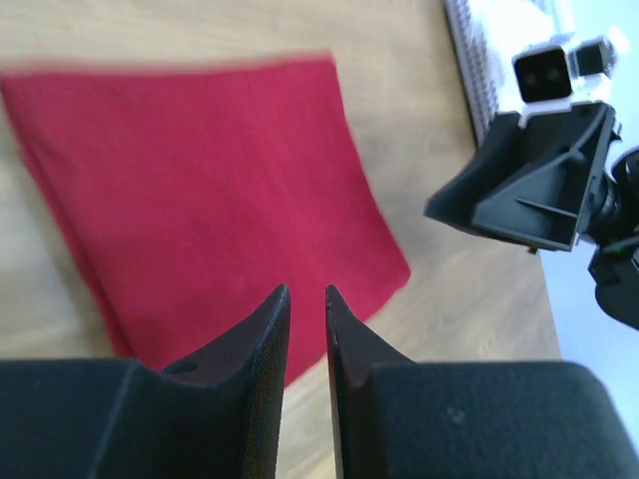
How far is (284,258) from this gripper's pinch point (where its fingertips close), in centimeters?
13.2

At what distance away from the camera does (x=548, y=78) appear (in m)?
0.293

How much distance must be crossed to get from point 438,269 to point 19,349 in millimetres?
387

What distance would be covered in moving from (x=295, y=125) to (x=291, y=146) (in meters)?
0.019

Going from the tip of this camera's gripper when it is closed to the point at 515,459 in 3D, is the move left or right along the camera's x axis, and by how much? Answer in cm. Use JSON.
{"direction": "right", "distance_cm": 2.1}

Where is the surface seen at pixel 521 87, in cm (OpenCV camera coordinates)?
(16.0, -12.6, 31.0)

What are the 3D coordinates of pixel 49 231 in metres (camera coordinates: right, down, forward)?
(-0.139, -0.007, 0.197)

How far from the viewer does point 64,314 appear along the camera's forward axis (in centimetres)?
19.7

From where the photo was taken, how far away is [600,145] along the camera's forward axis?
0.812 ft

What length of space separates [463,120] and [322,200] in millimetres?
338

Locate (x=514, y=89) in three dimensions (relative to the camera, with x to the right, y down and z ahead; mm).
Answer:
(261, -210, 525)

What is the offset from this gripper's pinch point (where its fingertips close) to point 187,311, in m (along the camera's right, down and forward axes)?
(-0.071, 0.020, 0.074)

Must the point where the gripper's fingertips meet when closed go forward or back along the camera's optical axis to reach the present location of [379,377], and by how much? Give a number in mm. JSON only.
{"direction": "back", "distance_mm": 115}

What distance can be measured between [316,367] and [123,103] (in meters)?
0.224

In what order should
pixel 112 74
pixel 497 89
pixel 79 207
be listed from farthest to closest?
pixel 497 89 → pixel 112 74 → pixel 79 207

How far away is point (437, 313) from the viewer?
1.438ft

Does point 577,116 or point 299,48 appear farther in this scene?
point 299,48

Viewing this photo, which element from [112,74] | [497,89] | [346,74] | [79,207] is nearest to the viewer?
[79,207]

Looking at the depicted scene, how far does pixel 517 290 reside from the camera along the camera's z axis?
60.6 cm

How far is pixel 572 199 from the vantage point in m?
0.253

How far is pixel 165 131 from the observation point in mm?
226

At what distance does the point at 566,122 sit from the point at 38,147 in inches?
12.34

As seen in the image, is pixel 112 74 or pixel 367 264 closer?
pixel 112 74

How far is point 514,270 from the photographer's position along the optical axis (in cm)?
60.6

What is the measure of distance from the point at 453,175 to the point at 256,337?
0.468 metres

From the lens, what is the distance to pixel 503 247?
589mm

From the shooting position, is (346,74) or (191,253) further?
(346,74)
